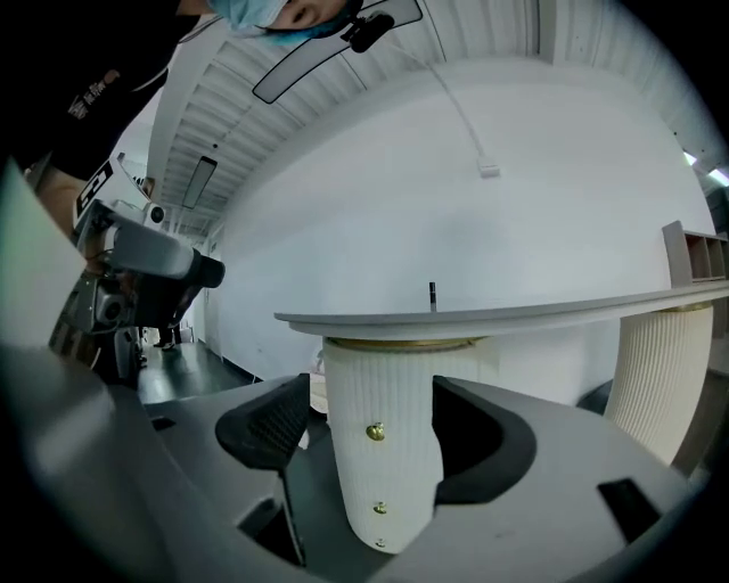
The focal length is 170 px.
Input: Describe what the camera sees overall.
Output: A fisheye view past two dark gripper fingers towards a pale tabletop on ribbed cream pedestals, with a small dark upright object on top. Behind it is a plain white wall under a ribbed white ceiling with light panels. At the upper left, a person in a black top and a blue face mask leans in beside another gripper-like device.
Input: What distance is point (219, 321) from the camera at? [cm]
Output: 187.7 centimeters
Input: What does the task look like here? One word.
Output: Grasping
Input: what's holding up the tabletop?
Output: The tabletop rests on ribbed cream pedestals.
Input: What's the z-distance of point (312, 319) from the camera? [cm]
Output: 15.5 centimeters
Input: Please report the distance between the lens and the wall located at (341, 205). [cm]
Output: 94.4 centimeters
